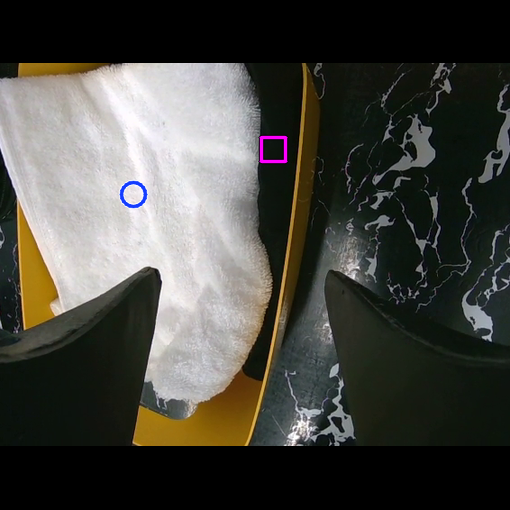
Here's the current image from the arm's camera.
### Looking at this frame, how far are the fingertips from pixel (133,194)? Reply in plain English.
The gap is 17.7 cm.

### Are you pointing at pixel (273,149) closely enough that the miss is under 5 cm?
Yep

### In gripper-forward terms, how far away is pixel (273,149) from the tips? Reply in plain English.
Estimated 6.9 cm.

